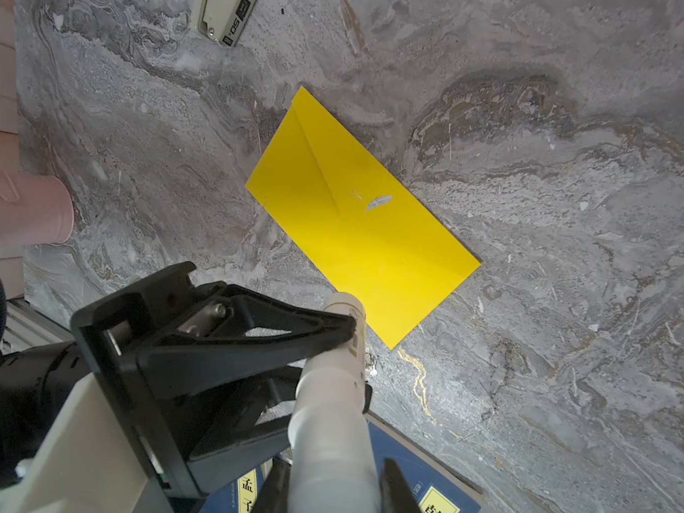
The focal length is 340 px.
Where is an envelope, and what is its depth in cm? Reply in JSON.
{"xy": [353, 218], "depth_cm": 31.5}
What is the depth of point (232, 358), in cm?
12.7
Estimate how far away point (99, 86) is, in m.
0.42
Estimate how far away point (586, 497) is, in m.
0.28
